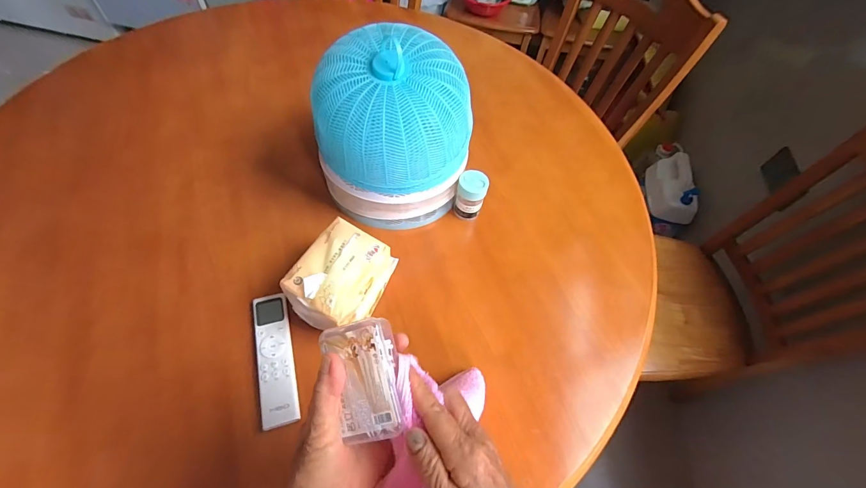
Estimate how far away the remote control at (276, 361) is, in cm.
50.6
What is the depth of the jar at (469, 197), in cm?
63.7
